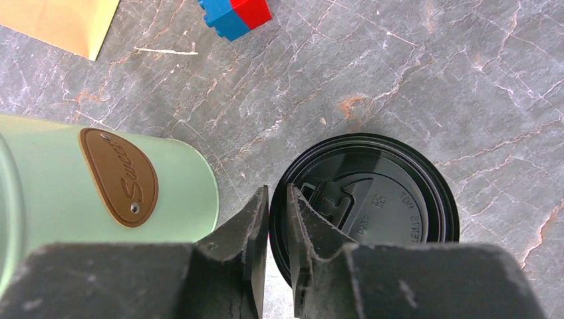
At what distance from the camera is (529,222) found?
0.164 metres

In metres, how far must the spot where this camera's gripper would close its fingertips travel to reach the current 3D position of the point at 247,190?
0.074

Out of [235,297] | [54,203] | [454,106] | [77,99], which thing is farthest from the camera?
[77,99]

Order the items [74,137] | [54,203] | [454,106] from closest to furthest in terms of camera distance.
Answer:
[54,203], [74,137], [454,106]

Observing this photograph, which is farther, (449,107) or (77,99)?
(77,99)

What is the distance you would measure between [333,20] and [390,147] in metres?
0.106

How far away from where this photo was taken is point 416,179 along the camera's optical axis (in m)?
0.156

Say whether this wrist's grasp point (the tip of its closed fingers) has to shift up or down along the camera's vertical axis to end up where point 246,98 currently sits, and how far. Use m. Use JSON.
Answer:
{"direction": "up", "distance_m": 0.065}

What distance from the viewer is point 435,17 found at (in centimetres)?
18.5

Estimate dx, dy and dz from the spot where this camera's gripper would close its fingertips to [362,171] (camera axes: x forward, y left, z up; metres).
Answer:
(0.016, -0.049, 0.011)

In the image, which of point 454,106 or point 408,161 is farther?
point 454,106

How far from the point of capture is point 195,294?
0.038 metres

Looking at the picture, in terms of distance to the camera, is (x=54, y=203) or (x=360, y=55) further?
(x=360, y=55)

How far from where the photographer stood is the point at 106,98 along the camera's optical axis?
26.9 cm

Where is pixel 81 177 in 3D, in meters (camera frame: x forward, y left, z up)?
(0.124, 0.087, -0.008)

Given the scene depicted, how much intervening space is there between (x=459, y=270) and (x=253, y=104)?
0.202m

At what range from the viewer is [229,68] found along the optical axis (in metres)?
0.229

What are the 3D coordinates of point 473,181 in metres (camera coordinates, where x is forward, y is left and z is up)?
(0.174, -0.118, -0.013)

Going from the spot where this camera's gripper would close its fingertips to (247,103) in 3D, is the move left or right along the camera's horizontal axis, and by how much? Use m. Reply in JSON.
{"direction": "left", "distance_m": 0.024}

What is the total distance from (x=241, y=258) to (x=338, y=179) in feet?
0.383

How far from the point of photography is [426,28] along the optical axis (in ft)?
0.611

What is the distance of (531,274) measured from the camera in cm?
16.3

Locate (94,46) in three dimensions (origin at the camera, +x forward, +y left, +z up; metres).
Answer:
(0.270, 0.177, 0.108)

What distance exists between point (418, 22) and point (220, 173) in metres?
0.176

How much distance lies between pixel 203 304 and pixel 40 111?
0.356 meters

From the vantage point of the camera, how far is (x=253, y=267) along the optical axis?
0.250ft

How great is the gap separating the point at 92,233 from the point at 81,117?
204mm
